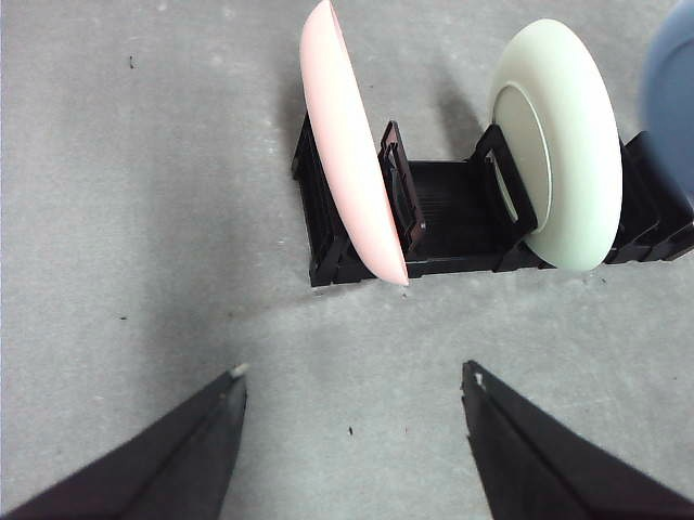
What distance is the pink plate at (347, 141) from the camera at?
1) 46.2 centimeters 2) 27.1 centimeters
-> 2
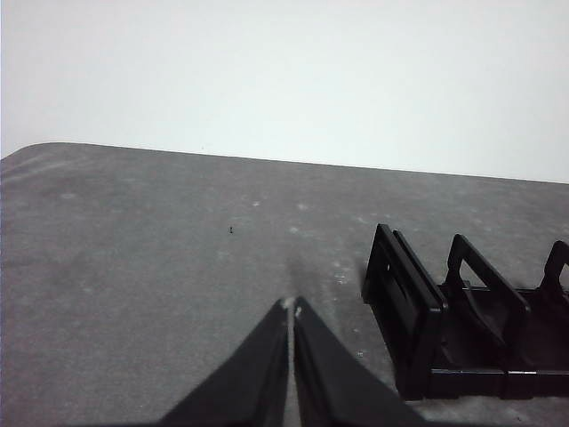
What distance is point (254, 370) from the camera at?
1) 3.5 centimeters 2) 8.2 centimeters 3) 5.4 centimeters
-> 2
